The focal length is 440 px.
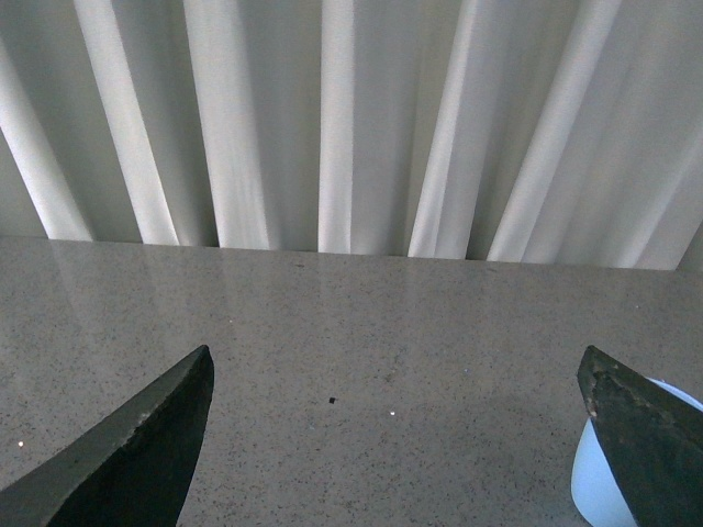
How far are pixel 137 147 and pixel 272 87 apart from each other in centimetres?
19.3

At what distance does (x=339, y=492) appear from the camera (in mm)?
341

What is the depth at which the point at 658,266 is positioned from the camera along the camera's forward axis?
0.639m

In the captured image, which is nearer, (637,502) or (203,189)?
(637,502)

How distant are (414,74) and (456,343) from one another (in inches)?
13.02

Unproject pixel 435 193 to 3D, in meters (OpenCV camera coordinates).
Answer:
(0.112, -0.102, 0.582)

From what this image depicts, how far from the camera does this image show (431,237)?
62.8 cm

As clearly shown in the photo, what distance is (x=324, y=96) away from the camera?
1.690ft

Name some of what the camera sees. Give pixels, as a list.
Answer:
- blue cup (600, 484)

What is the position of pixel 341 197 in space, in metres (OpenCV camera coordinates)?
(-0.013, -0.099, 0.592)

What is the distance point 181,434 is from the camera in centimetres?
8.3

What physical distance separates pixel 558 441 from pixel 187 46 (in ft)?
1.931

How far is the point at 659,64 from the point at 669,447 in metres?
0.585

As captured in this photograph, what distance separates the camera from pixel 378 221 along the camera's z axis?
63.4cm

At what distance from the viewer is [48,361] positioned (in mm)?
448

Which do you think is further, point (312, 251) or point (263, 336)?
point (312, 251)

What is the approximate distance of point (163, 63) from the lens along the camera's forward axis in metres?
0.534

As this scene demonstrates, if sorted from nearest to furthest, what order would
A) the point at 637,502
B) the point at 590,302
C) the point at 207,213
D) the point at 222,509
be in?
the point at 637,502 < the point at 222,509 < the point at 590,302 < the point at 207,213
